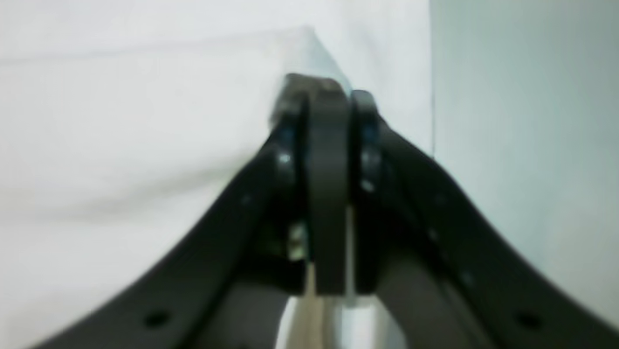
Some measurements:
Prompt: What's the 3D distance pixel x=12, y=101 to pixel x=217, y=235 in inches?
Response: approximately 7 inches

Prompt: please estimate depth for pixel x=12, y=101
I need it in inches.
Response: approximately 8 inches

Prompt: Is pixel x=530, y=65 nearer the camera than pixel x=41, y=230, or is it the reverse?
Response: pixel x=530, y=65

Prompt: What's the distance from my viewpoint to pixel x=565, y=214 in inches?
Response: approximately 6 inches

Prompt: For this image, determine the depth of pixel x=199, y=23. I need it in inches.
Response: approximately 8 inches

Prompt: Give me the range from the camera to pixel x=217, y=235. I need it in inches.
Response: approximately 3 inches

